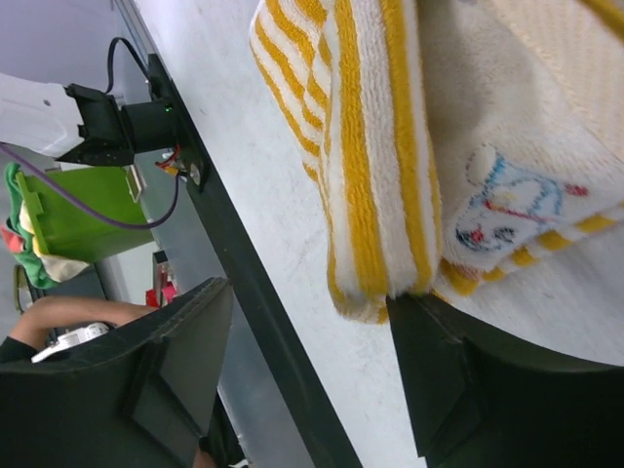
Camera distance of the point at [77, 287] in centimetres? A rough figure will do.
Answer: 216
From where the camera stands, is the point at [20, 268] or the point at [432, 239] closer?
Answer: point at [432, 239]
distance from camera to the point at [285, 448] in centimetres? A rough figure will do.
Answer: 56
Does the point at [130, 124] or the point at [472, 110] sit farther from the camera?
Answer: point at [130, 124]
the depth at the point at [284, 162] in centimetres? A rough figure will do.
Answer: 32
